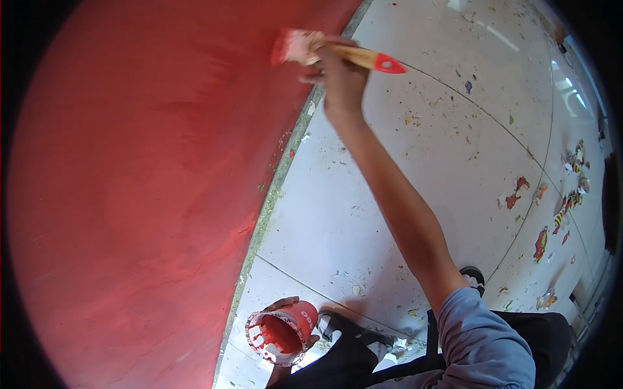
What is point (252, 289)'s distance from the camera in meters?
0.578

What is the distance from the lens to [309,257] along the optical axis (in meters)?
0.491

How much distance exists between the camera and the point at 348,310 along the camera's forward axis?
19.31 inches

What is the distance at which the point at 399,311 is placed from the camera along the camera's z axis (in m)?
0.438

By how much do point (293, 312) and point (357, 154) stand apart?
23.1 centimetres

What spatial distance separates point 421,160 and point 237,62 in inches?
14.64

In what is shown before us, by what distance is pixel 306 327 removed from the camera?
0.796ft

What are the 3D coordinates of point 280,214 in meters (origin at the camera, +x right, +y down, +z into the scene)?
(-0.077, 0.028, 0.491)

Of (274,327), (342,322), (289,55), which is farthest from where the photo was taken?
(342,322)

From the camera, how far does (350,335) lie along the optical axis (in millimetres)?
431

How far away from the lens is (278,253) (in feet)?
1.690

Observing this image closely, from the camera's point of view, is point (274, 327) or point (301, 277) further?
point (301, 277)

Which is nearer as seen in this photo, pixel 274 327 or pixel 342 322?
pixel 274 327

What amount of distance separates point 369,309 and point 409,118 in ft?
1.572

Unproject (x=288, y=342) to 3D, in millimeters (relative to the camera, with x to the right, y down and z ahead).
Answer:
(-39, 230, 268)

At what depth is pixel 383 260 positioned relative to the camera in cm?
43.3

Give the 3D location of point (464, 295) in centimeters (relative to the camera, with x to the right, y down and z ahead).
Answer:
(17.3, 10.5, 15.9)

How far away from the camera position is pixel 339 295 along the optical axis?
1.592 ft

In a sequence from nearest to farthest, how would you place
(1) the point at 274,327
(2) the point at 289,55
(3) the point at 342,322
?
(2) the point at 289,55
(1) the point at 274,327
(3) the point at 342,322

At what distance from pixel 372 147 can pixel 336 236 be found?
0.272 m

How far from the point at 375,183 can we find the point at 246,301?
58.8cm

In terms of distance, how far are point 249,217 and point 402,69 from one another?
421 mm
